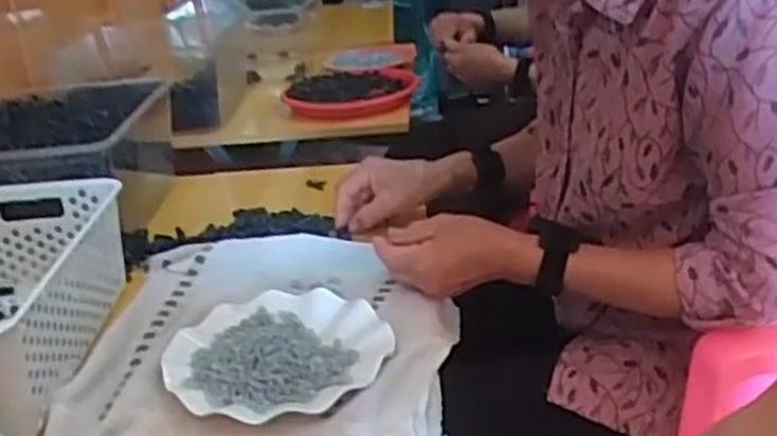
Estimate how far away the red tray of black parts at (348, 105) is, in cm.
153.4
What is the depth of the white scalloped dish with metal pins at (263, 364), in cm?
69.7
